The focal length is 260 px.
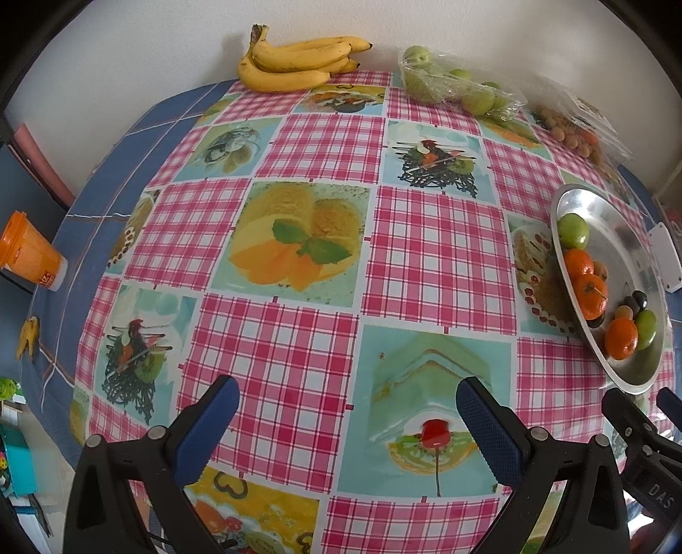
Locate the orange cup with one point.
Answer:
[29,250]

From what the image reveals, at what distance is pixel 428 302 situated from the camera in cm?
18.5

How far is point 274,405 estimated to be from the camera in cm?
16.2

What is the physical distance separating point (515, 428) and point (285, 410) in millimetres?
139

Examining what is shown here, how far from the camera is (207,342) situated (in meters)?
0.179

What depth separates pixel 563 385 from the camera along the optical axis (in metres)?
0.154

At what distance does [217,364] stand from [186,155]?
287mm

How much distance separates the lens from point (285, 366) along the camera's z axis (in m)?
0.172

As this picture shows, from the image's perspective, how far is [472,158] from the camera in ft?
0.795

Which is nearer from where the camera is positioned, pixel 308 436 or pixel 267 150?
pixel 308 436

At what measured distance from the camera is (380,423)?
15.6 centimetres

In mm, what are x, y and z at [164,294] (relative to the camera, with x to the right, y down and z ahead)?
(-162, -5, 195)

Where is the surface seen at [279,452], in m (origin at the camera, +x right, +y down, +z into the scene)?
(-0.044, 0.101, 0.150)

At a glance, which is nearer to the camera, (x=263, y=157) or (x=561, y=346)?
(x=561, y=346)

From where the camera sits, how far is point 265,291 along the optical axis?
19.2 cm

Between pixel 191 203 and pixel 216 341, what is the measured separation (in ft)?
0.518

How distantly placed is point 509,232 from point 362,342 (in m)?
0.171

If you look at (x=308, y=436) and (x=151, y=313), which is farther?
(x=151, y=313)
